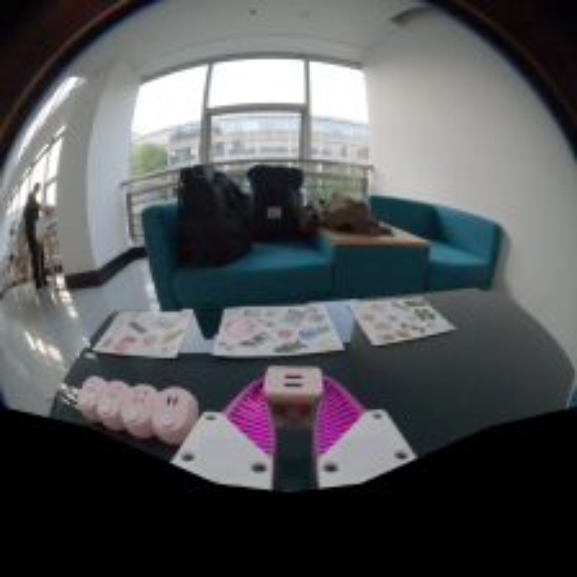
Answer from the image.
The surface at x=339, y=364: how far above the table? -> Its height is 0.000 meters.
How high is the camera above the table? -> The camera is at 0.243 meters.
